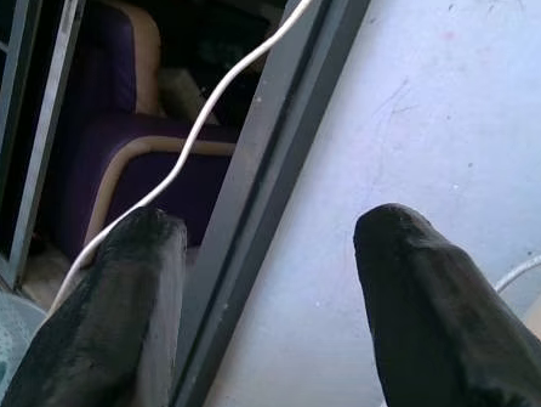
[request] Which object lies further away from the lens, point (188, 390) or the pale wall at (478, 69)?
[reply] Depth comparison of point (188, 390) and the pale wall at (478, 69): the farther is point (188, 390).
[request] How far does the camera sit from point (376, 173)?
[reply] Looking through the camera, point (376, 173) is about 64.5 cm away.
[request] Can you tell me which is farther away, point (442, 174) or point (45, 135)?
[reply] As for point (442, 174) and point (45, 135), the farther away is point (45, 135).
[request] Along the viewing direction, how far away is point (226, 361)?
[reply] The distance between the lens and point (226, 361) is 80.9 cm.
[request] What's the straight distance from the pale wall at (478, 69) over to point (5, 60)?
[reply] The vector from the pale wall at (478, 69) to point (5, 60) has a length of 108.3 cm.
